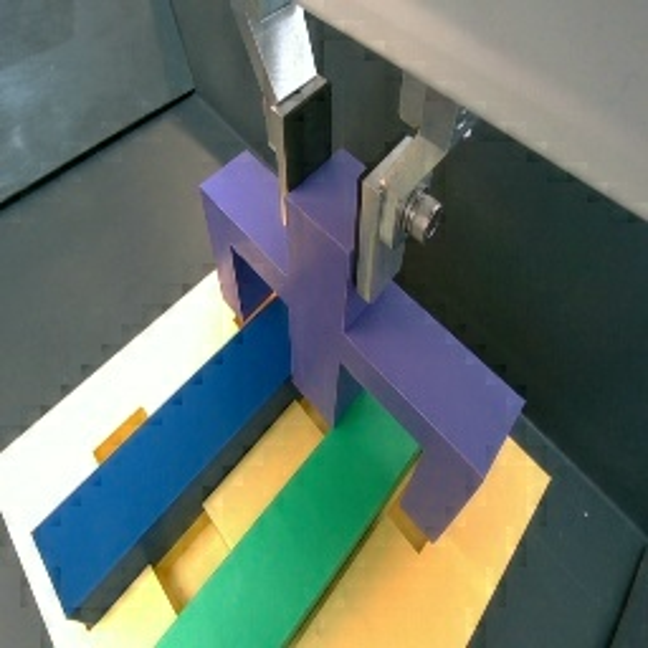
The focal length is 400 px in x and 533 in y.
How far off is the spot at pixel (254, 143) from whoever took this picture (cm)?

42.1

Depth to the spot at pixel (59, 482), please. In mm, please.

217

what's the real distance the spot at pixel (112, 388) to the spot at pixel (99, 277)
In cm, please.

13.9

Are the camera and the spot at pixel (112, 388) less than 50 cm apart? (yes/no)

yes

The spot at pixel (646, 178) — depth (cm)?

5.7

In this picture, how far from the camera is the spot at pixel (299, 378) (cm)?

21.1

